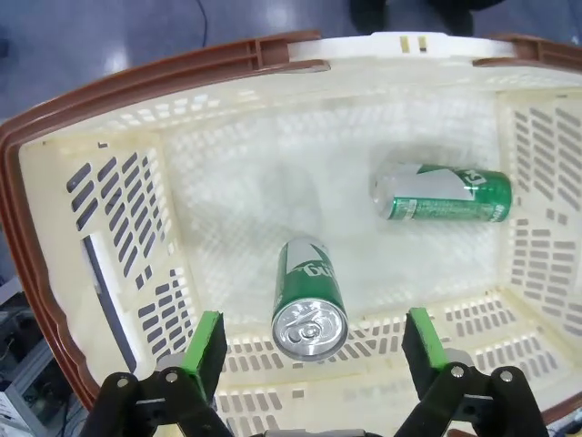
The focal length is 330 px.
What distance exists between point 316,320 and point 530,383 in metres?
0.197

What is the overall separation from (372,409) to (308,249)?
14.6 cm

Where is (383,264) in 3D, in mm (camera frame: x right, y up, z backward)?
(99, -42, -339)

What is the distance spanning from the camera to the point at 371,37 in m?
0.104

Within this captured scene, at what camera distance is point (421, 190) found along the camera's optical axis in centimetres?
26.5

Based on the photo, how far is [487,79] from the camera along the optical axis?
18.4cm

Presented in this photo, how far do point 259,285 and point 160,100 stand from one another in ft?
0.822

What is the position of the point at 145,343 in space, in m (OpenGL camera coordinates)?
(-0.111, -0.092, -0.228)

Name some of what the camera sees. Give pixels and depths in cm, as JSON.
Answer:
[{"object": "basket", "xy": [137, 86], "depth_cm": 10.4}]

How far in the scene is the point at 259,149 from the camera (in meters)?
0.306

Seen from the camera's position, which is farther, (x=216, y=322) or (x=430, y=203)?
(x=430, y=203)

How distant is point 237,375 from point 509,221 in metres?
0.331

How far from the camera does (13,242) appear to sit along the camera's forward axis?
0.119 metres

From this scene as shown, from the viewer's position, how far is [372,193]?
12.53 inches

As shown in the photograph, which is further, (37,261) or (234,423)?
(234,423)

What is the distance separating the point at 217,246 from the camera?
1.095ft

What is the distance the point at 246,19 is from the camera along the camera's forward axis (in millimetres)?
1017

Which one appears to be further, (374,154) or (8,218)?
(374,154)
